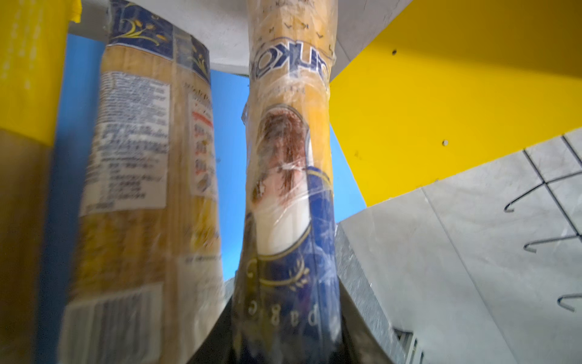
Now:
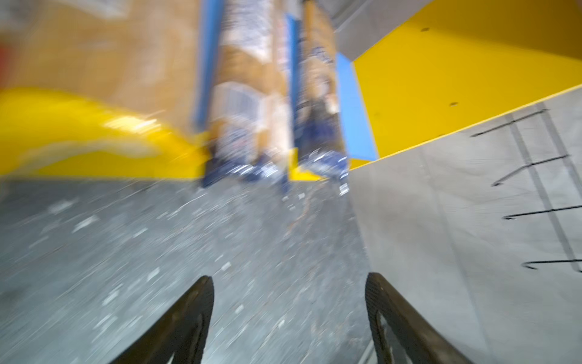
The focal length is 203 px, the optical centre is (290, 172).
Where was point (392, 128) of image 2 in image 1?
[375, 172]
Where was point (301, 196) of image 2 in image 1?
hidden
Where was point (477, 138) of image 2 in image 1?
hidden
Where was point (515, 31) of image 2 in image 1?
[511, 49]
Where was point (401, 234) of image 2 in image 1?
[408, 263]
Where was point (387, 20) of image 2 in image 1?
[350, 30]
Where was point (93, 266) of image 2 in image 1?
out of view
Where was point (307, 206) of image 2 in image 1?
hidden
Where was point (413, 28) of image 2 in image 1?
[380, 50]
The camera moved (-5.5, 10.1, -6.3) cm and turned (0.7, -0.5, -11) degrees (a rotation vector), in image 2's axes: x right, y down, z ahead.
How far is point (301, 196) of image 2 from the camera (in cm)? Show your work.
Same point in image 1: hidden, so can't triangulate
Depth by eye ~ 42.2 cm
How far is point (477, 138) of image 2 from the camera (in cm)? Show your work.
Same point in image 1: hidden, so can't triangulate
Depth by eye ~ 40.5 cm
